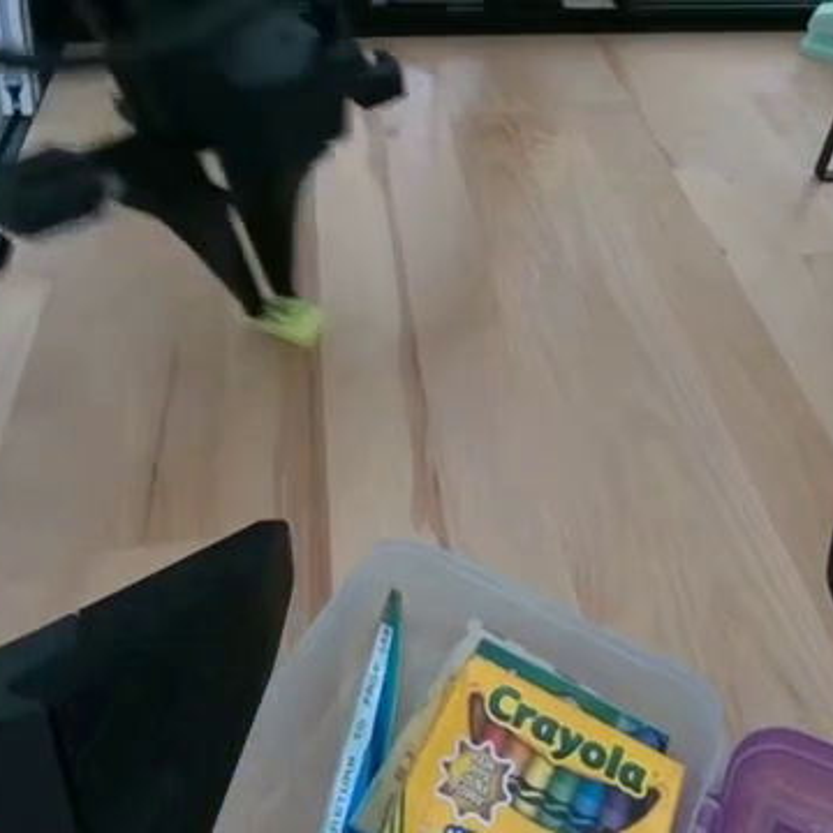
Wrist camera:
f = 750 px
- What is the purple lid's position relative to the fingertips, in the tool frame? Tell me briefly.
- About 8.8 cm right, 13.3 cm down and 8.1 cm forward.
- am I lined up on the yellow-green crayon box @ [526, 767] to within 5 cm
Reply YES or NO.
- NO.
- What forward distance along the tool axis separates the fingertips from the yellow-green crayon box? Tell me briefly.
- Estimated 6.6 cm.
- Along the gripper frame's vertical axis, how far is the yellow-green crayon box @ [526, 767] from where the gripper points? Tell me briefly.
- Move the gripper 10.9 cm down.
